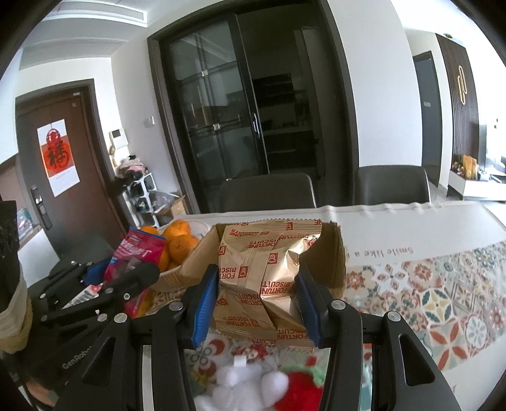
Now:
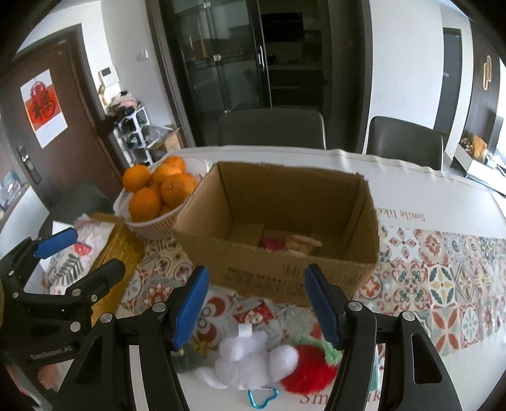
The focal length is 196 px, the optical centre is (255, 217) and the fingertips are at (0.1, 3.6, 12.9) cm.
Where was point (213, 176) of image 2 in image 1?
[213, 235]
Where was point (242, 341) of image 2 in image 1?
[237, 369]
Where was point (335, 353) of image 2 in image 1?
[323, 374]
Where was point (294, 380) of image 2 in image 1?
[286, 402]
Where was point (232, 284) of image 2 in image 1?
[231, 327]
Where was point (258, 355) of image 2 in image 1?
[252, 382]
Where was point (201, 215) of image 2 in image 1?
[204, 266]
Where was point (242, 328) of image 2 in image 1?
[237, 360]
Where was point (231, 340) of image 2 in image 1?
[226, 368]
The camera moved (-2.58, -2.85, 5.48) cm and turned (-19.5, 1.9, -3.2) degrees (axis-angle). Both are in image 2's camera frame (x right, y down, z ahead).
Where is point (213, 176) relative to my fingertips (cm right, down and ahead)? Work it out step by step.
In image 1: (213, 235)
Lens distortion: too large to triangulate
Estimated depth ≈ 29.9 cm
Right of the camera ≈ -6.6 cm
Down from the camera ≈ -6.5 cm
Offset = (right, down, depth) - fingertips = (-6.6, -6.5, 29.9) - (0.1, 3.6, 12.9) = (-6.7, -10.1, 17.0) cm
Is that point where the fingertips would close? no
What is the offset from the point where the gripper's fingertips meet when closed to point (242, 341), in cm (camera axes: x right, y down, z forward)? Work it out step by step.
In image 1: (237, 369)
Lens distortion: too large to triangulate
Estimated depth ≈ 20.4 cm
Right of the camera ≈ -1.7 cm
Down from the camera ≈ 15.2 cm
Offset = (right, down, depth) - fingertips = (-1.7, 15.2, 20.4) - (0.1, 3.6, 12.9) = (-1.8, 11.6, 7.5) cm
Is that point where the fingertips would close? no
